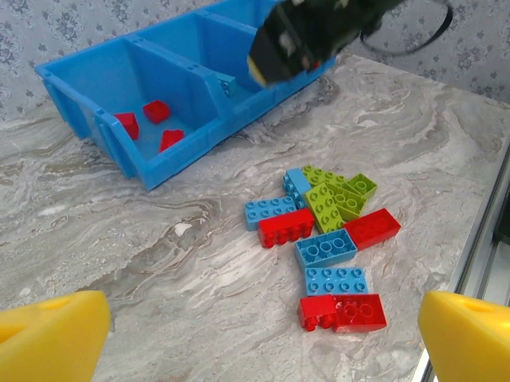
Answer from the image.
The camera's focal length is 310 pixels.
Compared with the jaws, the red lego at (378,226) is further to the right in the image.
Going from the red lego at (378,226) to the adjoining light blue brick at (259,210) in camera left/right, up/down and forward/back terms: 14.2 centimetres left, 1.8 centimetres up and 1.9 centimetres forward.
